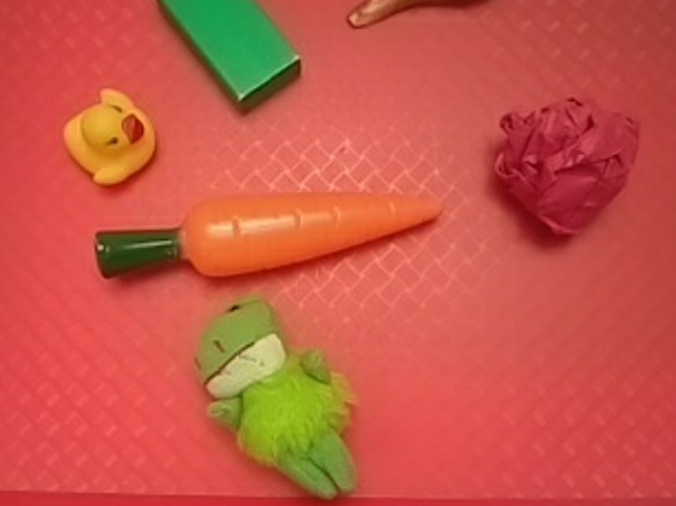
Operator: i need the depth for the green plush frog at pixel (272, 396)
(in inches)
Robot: about 9.8in
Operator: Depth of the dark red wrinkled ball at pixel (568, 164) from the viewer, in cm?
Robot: about 27.7cm
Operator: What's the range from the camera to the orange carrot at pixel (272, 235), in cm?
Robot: about 27.6cm
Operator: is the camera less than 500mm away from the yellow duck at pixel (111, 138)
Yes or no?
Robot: yes
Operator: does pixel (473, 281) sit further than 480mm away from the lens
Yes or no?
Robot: no
